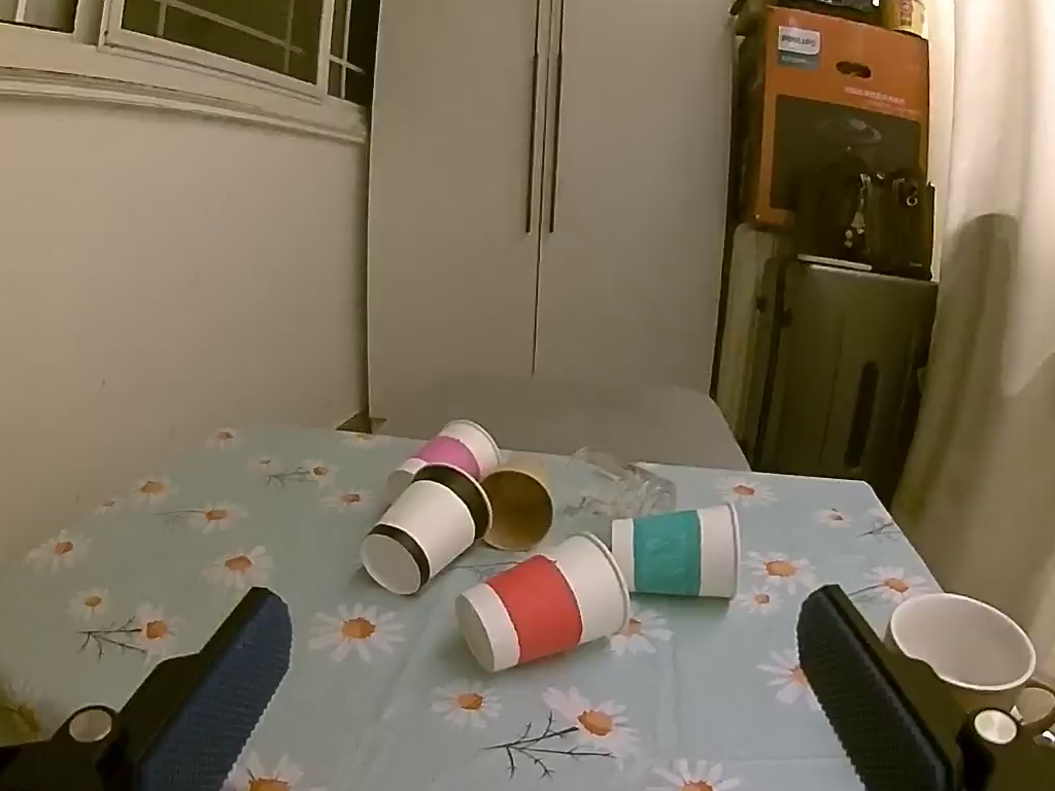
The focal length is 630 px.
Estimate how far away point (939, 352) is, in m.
1.05
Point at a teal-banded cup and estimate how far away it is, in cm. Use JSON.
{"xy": [687, 553], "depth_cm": 42.7}
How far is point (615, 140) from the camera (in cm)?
156.8
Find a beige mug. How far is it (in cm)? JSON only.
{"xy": [967, 641], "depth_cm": 30.5}
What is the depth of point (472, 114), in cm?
159.6
